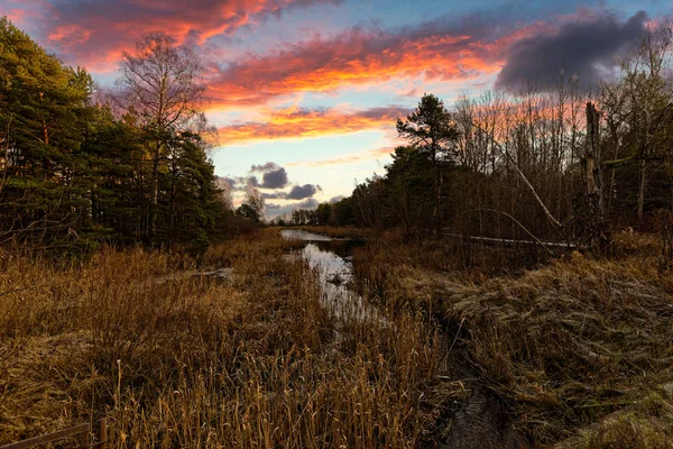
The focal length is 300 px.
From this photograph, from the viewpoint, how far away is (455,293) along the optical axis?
8.56 metres

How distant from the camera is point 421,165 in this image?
21.0m

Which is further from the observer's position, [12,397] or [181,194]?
[181,194]

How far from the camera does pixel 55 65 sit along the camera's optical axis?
456 inches

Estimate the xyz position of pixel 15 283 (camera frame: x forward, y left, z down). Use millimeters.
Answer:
(5852, 6200, 1136)

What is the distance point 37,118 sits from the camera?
9.76 metres

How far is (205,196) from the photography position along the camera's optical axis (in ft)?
62.1

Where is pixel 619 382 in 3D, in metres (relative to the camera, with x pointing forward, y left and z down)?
(3.84, -3.58, 1.99)

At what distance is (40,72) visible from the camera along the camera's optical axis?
34.4 ft

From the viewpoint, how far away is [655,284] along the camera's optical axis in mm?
5426

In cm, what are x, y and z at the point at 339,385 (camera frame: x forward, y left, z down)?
(393, -4, 208)

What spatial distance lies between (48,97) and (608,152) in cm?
2856

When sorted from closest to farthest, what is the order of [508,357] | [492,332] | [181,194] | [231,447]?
1. [231,447]
2. [508,357]
3. [492,332]
4. [181,194]

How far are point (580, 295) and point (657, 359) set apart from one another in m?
1.88

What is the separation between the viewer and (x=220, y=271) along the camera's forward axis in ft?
44.6

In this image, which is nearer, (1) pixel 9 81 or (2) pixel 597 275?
(2) pixel 597 275

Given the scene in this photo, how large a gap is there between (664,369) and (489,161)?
20288 millimetres

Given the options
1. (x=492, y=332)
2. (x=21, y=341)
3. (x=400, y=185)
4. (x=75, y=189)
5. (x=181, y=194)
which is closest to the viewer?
(x=21, y=341)

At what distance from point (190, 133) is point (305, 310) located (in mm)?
11665

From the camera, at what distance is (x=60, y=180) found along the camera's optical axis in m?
9.91

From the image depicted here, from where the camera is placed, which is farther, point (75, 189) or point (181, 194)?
point (181, 194)

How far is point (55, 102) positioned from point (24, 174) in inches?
98.4

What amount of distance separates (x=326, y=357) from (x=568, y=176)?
16.1 m
